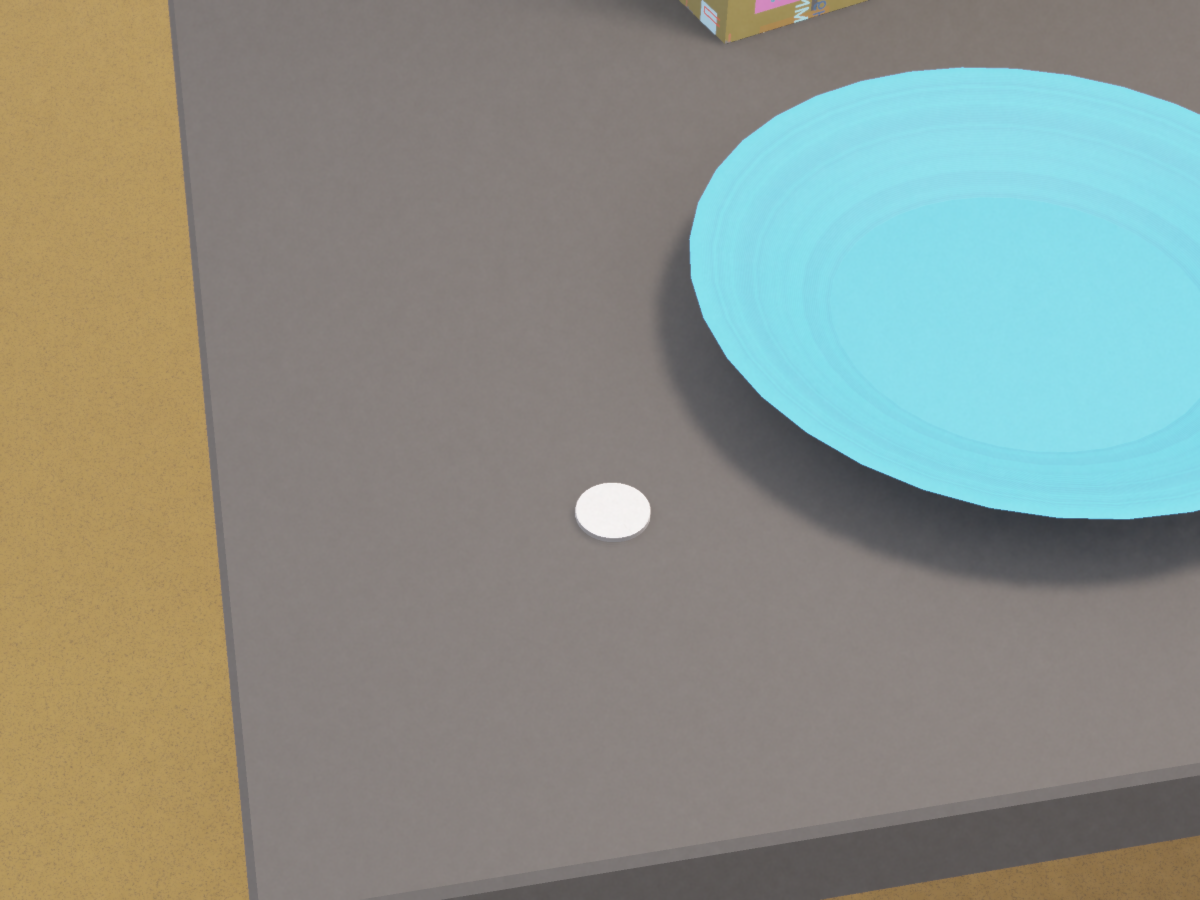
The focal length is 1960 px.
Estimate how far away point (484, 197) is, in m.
0.582
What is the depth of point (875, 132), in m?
0.584
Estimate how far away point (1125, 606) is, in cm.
47.6
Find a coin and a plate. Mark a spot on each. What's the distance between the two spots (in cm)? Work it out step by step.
Coin: pixel (613, 512), depth ~ 49.1 cm
Plate: pixel (973, 285), depth ~ 55.3 cm
Offset across the image ~ 11.9 cm
Depth offset = 55.3 - 49.1 = 6.2 cm
Straight-line distance = sqrt(offset across the image**2 + depth offset**2) = sqrt(11.9**2 + 6.2**2) = 13.4 cm
